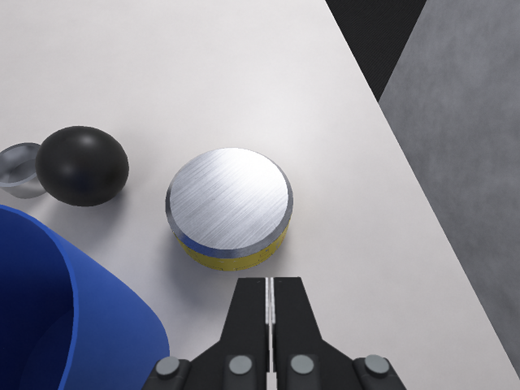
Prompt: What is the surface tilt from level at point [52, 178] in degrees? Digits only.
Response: 52

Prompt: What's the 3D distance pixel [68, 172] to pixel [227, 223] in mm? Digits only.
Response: 103

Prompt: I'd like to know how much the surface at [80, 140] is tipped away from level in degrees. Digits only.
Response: 21

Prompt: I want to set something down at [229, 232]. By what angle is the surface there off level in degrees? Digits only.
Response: 0

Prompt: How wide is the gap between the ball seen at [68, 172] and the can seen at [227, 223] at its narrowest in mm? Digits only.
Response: 36

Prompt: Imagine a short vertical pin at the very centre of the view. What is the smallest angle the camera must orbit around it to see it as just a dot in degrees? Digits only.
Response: 31

